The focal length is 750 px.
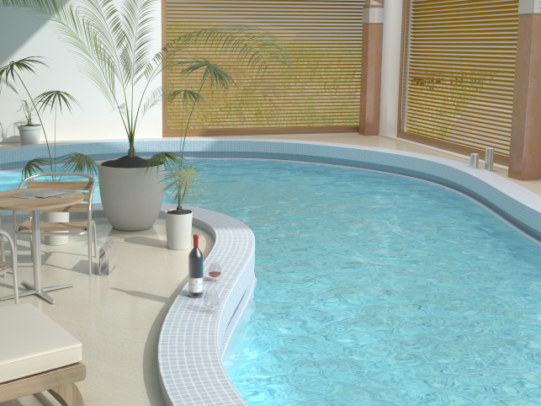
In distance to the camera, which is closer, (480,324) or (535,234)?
(480,324)

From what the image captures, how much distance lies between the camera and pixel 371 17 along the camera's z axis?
14445 mm

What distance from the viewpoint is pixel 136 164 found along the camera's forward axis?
7060 millimetres

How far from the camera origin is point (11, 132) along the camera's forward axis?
520 inches

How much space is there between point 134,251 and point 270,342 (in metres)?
1.79

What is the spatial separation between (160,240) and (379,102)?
350 inches

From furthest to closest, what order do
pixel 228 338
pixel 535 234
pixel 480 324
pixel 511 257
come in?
pixel 535 234 > pixel 511 257 > pixel 480 324 > pixel 228 338

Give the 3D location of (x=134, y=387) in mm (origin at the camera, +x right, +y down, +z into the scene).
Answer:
(-730, 983, 3997)

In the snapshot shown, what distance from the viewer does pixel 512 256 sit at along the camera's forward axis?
7.61 meters

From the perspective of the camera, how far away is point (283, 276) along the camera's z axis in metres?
6.78

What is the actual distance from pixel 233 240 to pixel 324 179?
16.6ft

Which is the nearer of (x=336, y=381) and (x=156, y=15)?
(x=336, y=381)

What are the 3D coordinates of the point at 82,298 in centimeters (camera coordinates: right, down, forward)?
(-135, 69, 531)

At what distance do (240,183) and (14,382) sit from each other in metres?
7.99

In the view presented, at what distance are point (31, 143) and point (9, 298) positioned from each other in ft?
26.4

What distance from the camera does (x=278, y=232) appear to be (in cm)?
831

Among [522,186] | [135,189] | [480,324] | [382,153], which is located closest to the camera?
[480,324]

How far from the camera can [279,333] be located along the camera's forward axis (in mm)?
5466

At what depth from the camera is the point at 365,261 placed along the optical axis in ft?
24.0

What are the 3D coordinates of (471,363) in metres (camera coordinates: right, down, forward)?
(1.31, 1.05, 5.08)

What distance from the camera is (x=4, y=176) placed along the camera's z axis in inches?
448

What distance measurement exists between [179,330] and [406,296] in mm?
2436

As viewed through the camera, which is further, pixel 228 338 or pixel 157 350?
pixel 228 338
